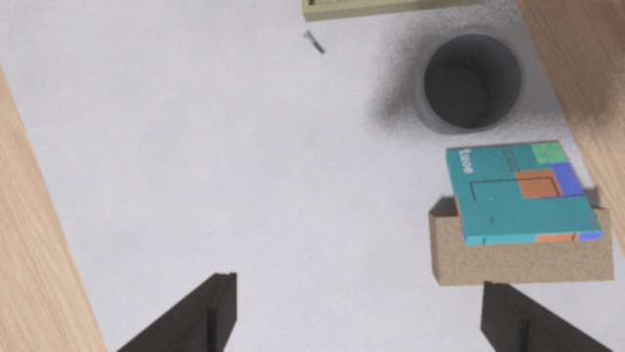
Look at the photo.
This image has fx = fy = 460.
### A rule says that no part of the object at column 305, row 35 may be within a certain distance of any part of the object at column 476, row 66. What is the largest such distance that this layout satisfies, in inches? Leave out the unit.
2.8

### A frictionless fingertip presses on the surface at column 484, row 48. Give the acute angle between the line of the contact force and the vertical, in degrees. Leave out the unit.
87

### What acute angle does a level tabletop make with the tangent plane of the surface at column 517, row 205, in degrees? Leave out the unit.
45

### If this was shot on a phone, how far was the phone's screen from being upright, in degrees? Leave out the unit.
83

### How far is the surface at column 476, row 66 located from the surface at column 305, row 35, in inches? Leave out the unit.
4.7

